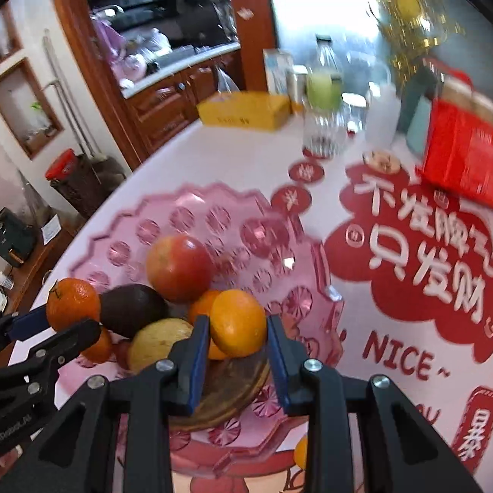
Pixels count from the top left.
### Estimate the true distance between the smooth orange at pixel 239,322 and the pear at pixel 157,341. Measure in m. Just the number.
0.090

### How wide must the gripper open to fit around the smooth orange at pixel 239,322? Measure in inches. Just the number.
1.1

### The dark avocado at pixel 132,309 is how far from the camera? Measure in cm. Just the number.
19.5

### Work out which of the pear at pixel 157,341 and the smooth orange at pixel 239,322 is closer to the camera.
smooth orange

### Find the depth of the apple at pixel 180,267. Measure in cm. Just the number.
20.2

